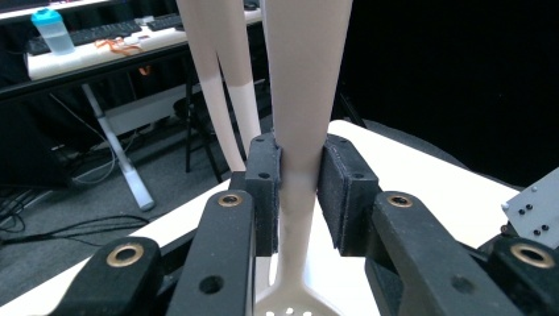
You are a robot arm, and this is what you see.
the point at (272, 216) further than 4 cm from cam
Answer in JSON.
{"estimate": true}
is the point at (96, 192) closer than 300 cm to the camera
Answer in JSON.
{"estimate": true}
Depth reading at the point at (302, 183) in centimetres? Answer in JSON.
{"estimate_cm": 11.0}
What distance is the point at (499, 217) from the camera at in centimetres? Answer in JSON.
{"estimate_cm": 42.9}
How far are the point at (499, 217) and the point at (419, 115) from each other in centimetres? Answer in JSON.
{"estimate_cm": 97.1}
